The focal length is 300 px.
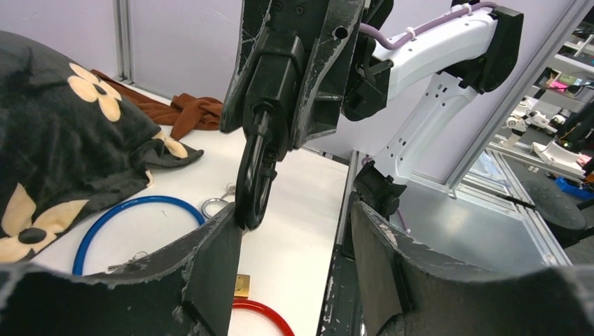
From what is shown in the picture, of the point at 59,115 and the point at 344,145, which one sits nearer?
the point at 59,115

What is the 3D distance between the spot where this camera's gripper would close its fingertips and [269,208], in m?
0.47

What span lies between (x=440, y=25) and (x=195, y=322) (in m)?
0.42

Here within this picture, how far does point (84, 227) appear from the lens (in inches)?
18.33

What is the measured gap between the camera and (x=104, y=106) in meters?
0.51

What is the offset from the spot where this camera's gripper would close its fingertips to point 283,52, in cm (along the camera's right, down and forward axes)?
(-0.8, -7.9, 0.8)

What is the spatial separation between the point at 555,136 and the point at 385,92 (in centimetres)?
125.0

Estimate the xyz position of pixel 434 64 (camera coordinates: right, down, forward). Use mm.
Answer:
(168, -133, 381)

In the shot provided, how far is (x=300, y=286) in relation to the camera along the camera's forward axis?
1.604 ft

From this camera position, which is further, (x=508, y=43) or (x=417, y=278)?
(x=508, y=43)

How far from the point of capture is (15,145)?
1.245 ft

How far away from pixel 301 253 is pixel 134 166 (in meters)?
0.36

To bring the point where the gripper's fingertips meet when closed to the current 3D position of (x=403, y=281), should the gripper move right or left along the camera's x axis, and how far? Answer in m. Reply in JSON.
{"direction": "right", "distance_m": 0.026}

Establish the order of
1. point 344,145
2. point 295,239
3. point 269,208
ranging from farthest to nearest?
1. point 344,145
2. point 269,208
3. point 295,239

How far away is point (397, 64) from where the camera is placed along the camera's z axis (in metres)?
0.34

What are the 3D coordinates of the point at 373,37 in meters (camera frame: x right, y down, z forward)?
(0.071, -0.130, 0.297)

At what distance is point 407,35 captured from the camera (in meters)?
0.36

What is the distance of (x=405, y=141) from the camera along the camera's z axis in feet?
1.70

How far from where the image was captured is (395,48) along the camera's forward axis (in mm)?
351

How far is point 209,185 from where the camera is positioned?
2.014 feet

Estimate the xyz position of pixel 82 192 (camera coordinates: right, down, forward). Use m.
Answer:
(-0.359, 0.038, 0.490)

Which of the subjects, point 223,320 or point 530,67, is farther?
point 530,67

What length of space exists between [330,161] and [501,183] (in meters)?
0.62

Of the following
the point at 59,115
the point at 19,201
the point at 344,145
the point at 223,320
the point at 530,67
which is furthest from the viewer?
the point at 344,145

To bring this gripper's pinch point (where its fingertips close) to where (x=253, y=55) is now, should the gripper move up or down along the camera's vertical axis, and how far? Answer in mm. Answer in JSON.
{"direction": "up", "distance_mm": 81}

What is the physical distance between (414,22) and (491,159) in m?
0.70

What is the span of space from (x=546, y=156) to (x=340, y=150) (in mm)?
924
